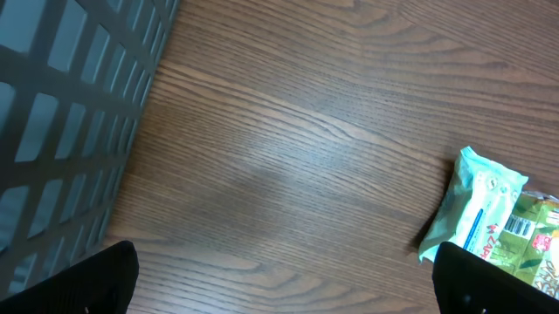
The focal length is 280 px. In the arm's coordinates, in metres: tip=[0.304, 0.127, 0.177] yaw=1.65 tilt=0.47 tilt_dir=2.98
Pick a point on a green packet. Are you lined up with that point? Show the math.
Green packet: pixel (486, 186)
Where the gripper would land: (256, 191)
Error right in the picture ≈ 0.220 m
Error up in the picture ≈ 0.009 m
Picture right, in the arm's axes = (cos(yaw), sin(yaw)) = (cos(1.65), sin(1.65)) = (-0.079, 0.997)
Picture up, in the arm's axes = (-sin(yaw), cos(yaw)) = (-0.997, -0.079)
Move = error right × picture right + error up × picture up = 0.220 × (-0.079, 0.997) + 0.009 × (-0.997, -0.079) = (-0.026, 0.219) m
New position = tip + move = (0.304, 0.127) + (-0.026, 0.219) = (0.278, 0.346) m
Distance to move = √((-0.026)² + 0.219²) = 0.221 m
Lined up (within 0.02 m)? 0.221 ≥ 0.02, so no
